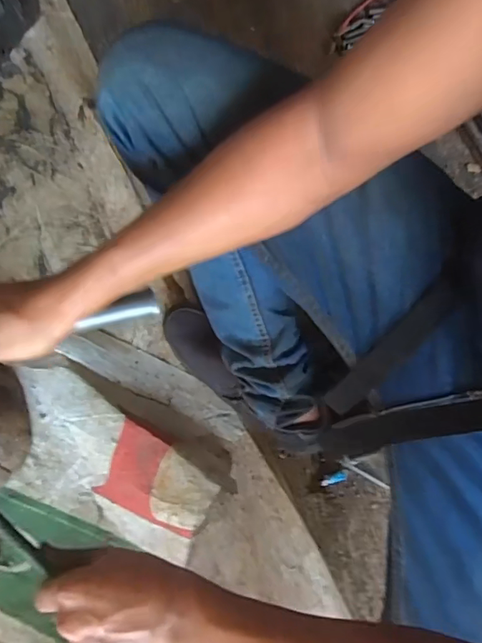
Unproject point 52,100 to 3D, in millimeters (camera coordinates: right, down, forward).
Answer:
(-335, -391, 805)

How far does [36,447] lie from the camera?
63.3cm

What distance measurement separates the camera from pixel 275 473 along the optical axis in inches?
25.73

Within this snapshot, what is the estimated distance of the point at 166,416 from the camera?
26.07 inches

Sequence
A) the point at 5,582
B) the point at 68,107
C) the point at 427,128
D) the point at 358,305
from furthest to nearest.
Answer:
the point at 68,107 > the point at 5,582 > the point at 358,305 > the point at 427,128

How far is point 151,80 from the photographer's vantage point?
38.0cm

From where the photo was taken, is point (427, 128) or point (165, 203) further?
point (165, 203)

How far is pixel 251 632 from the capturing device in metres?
0.33

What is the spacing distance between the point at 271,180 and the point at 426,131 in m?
0.11

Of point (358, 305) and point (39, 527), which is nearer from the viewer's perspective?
point (358, 305)

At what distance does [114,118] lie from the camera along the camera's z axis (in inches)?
16.34

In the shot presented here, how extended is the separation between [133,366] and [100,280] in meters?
0.34

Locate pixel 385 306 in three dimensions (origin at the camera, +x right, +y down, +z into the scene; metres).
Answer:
(0.118, -0.014, 0.416)

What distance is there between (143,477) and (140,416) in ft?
0.26

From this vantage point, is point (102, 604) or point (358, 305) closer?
point (102, 604)

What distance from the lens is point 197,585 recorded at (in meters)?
0.37

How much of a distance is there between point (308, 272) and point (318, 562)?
392 mm

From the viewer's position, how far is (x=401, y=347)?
16.59 inches

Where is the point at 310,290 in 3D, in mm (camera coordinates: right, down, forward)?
(58, -29, 429)

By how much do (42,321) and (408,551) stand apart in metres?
0.34

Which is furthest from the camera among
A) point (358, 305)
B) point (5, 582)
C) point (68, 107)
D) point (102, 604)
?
point (68, 107)

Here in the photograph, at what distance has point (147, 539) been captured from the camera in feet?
1.98

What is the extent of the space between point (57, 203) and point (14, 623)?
57.0cm
